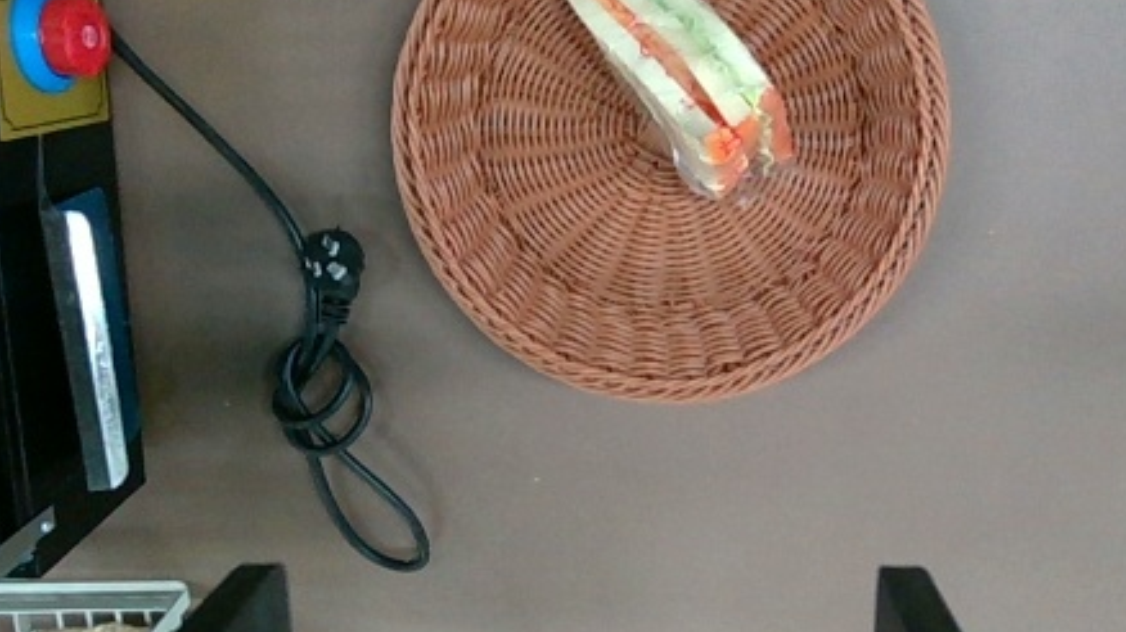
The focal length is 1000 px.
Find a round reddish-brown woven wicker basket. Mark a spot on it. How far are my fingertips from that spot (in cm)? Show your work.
Where the fingertips would meet: pixel (591, 582), depth: about 16.3 cm
Round reddish-brown woven wicker basket: pixel (507, 188), depth: about 57.3 cm
Ahead = object depth - fingertip depth = 57.3 - 16.3 = 41.0 cm
Right of the fingertips: about -7.8 cm
Down from the fingertips: about -9.5 cm
Total distance = sqrt(ahead^2 + right^2 + down^2) = sqrt(41.0^2 + (-7.8)^2 + (-9.5)^2) = 42.8 cm
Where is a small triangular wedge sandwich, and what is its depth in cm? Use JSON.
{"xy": [677, 65], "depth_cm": 46.6}
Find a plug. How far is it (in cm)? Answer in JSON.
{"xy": [335, 263], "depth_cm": 57.1}
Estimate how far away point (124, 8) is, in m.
0.562
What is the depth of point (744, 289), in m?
0.583
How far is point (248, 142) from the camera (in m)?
0.580
